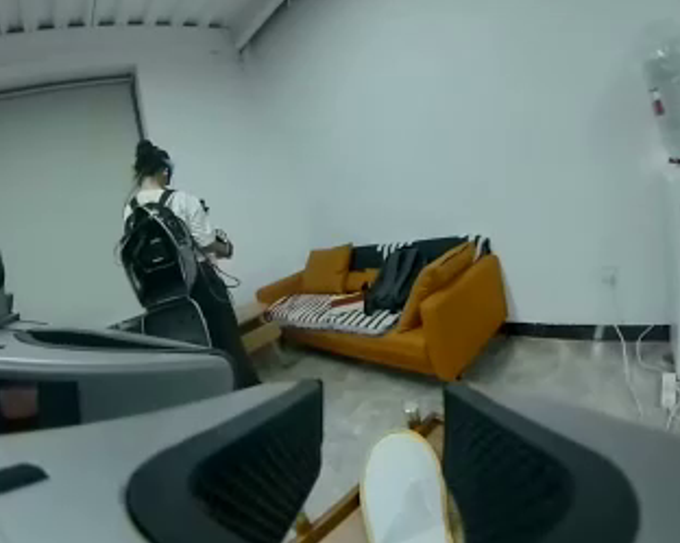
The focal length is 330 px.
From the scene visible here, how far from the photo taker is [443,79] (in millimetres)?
1508

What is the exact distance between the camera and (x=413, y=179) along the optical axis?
75.06 inches

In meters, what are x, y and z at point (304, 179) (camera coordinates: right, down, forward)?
(-0.311, -0.764, 2.682)

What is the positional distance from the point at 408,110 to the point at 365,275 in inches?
43.83

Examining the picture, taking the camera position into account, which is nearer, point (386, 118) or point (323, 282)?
point (386, 118)

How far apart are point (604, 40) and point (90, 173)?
3.344 meters

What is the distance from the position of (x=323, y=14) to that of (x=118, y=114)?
184.0cm

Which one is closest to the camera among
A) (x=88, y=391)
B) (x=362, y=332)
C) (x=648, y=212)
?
(x=88, y=391)

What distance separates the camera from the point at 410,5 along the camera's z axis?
144.8 cm

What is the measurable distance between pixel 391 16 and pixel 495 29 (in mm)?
678

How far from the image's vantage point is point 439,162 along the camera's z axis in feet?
5.680

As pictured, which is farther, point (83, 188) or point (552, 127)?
point (83, 188)

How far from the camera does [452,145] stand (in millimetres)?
1628

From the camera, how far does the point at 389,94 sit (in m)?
1.794

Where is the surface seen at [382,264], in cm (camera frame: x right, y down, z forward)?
(28.9, -4.2, 221.9)

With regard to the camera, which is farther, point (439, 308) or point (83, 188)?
point (83, 188)

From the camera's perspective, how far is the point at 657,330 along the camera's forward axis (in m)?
1.143

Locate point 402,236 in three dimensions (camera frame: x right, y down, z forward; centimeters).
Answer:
(41.3, -23.0, 214.4)

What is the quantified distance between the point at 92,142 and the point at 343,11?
2160 millimetres

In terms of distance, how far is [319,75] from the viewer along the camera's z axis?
7.030 feet

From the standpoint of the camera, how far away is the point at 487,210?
1.629 m

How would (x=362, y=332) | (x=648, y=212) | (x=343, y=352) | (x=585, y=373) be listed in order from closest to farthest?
1. (x=648, y=212)
2. (x=585, y=373)
3. (x=362, y=332)
4. (x=343, y=352)

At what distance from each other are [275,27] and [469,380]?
2970 millimetres
